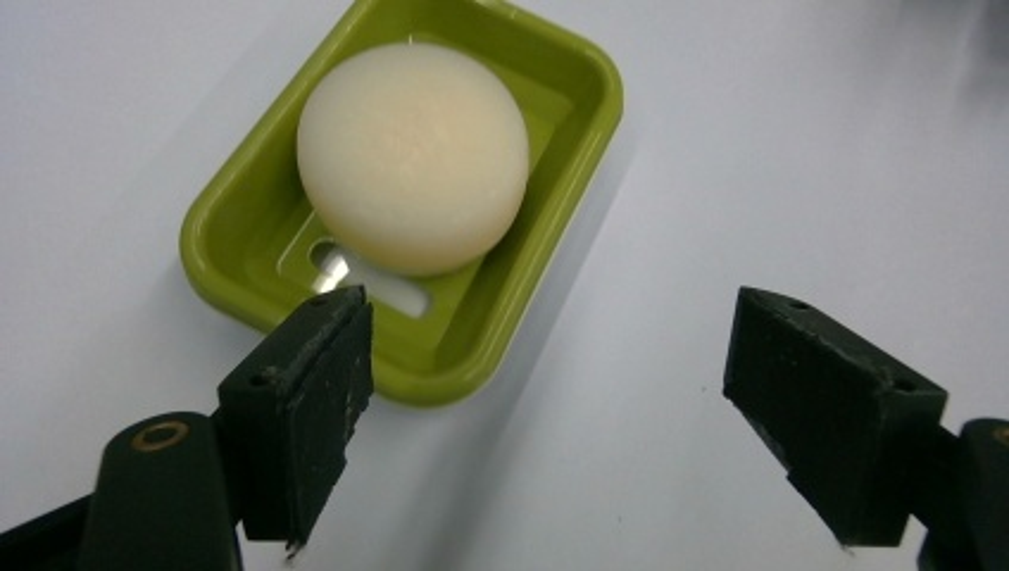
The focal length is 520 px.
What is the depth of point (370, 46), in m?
0.17
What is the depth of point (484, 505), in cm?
15.6
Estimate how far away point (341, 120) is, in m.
0.14
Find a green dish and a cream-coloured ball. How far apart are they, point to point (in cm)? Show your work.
Green dish: pixel (253, 231), depth ≈ 15.4 cm
Cream-coloured ball: pixel (410, 127), depth ≈ 14.3 cm
Offset in the image plane ≈ 5.6 cm
Depth offset = 15.4 - 14.3 = 1.1 cm
Straight-line distance = √(offset in the image plane² + depth offset²) = √(5.6² + 1.1²) = 5.7 cm
